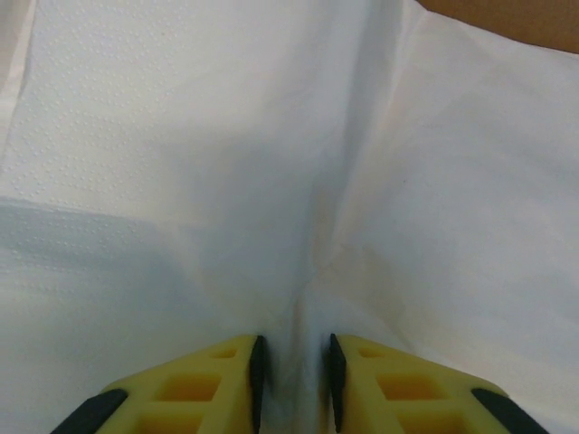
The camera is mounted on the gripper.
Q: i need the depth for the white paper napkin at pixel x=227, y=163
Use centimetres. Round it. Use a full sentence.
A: From where the picture was taken, the white paper napkin at pixel x=227, y=163 is about 9 cm away.
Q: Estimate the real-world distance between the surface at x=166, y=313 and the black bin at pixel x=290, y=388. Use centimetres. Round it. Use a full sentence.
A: I'd need a view that shows the black bin, and this one doesn't.
